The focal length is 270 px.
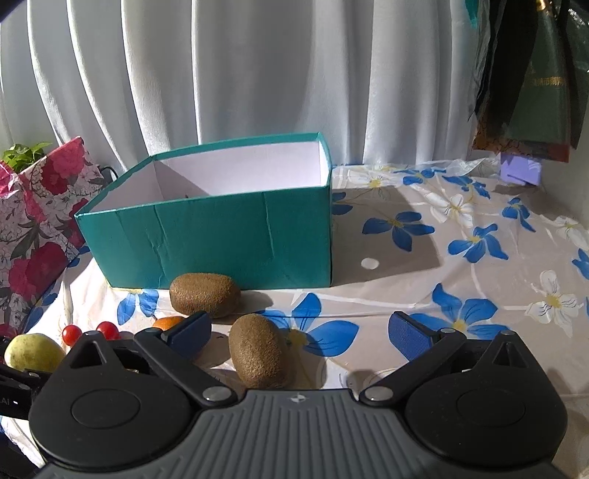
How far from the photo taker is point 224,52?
40.0 cm

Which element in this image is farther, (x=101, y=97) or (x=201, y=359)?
(x=101, y=97)

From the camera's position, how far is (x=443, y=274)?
0.272 metres

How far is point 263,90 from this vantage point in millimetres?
465

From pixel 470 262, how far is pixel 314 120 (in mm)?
395

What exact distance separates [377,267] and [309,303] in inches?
3.51

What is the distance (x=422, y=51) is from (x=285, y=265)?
1.546ft

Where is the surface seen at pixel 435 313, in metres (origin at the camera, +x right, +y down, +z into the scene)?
(0.131, 0.062, 0.233)

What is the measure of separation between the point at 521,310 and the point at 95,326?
0.471m

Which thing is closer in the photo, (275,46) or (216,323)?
(216,323)

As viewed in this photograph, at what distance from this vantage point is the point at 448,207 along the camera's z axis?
1.274 feet

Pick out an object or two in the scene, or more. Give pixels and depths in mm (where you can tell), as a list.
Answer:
- small purple box (521,171): 309 mm
- pear (33,352)
- flowered tablecloth (460,265): 278 mm

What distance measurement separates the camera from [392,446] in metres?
0.039

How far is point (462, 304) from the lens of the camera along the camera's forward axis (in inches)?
9.24

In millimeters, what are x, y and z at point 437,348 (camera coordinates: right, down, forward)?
(44, 32, 75)

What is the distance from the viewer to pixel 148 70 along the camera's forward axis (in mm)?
400

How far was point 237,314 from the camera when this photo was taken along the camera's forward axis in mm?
256

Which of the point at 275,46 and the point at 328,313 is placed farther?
the point at 275,46
